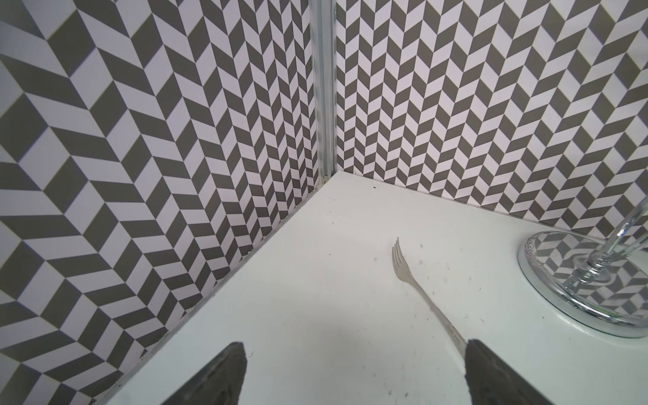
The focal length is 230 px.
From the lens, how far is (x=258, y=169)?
381 mm

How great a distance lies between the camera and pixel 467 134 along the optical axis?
38.7 centimetres

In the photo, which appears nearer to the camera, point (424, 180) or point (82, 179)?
point (82, 179)

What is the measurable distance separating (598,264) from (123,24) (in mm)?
551

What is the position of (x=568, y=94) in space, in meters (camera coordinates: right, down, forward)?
(0.315, -0.159, 0.315)

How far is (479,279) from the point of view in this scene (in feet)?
0.971

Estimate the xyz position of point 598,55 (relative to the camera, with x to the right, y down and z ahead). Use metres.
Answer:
(0.325, -0.191, 0.287)

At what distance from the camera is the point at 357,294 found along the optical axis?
27.5 centimetres

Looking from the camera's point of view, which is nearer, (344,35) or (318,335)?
(318,335)

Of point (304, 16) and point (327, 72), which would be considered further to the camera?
point (327, 72)

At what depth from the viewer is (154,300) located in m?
0.281

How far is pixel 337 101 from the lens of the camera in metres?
0.458

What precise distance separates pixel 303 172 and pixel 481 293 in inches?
15.57

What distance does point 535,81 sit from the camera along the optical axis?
32.3cm

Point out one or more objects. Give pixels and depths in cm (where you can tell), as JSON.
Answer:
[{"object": "metal fork", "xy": [399, 262], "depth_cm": 30.7}, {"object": "glass stand", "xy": [550, 266]}]

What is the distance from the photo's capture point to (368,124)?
0.454 metres

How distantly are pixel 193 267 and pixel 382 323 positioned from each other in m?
0.264

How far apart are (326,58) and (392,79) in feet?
0.425
